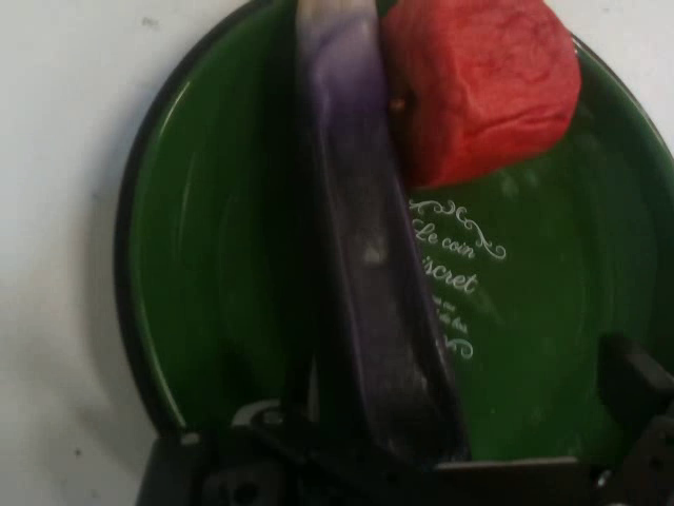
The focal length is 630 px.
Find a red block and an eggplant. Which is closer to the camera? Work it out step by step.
Red block: pixel (478, 84), depth ≈ 20.4 cm
Eggplant: pixel (362, 274), depth ≈ 18.3 cm
Compare the depths: 18.3 < 20.4
Closer to the camera: eggplant
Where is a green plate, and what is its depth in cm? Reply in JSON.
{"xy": [201, 274], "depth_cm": 21.9}
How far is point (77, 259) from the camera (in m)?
0.216
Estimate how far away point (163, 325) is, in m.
0.199
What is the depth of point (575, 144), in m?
0.287
